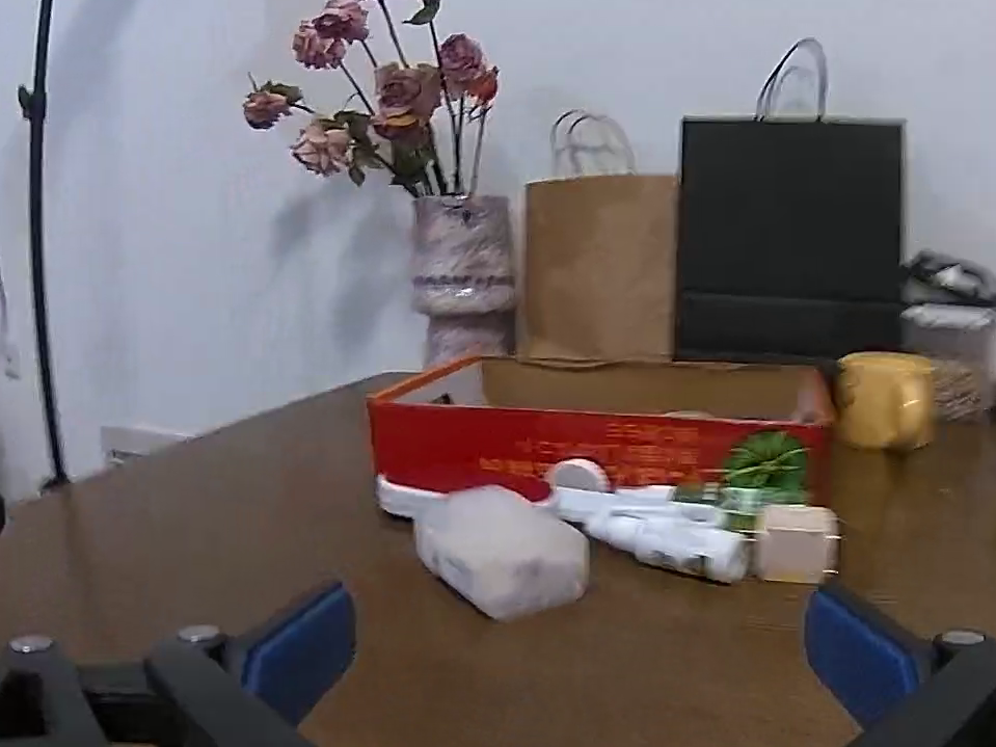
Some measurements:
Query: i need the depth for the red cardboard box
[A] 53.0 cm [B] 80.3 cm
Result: A
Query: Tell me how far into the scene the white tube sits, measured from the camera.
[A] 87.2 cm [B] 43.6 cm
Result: B
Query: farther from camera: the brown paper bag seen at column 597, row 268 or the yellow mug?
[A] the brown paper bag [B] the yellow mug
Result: A
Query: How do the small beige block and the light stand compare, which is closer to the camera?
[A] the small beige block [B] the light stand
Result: A
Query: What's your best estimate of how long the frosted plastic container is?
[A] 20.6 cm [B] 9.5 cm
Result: B
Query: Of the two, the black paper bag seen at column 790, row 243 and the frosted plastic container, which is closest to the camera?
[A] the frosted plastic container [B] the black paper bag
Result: A
